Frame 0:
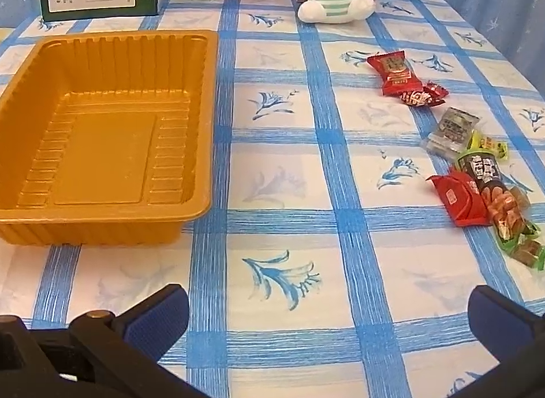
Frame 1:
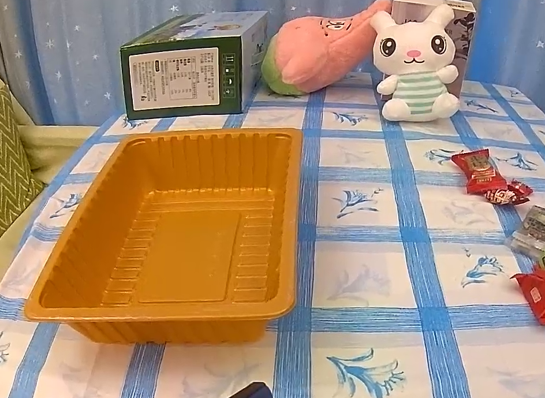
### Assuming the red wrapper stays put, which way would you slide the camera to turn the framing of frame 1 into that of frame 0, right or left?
right

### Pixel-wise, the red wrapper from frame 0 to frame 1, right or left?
right

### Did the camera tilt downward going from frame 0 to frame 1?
no

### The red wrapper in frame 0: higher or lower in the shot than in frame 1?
higher

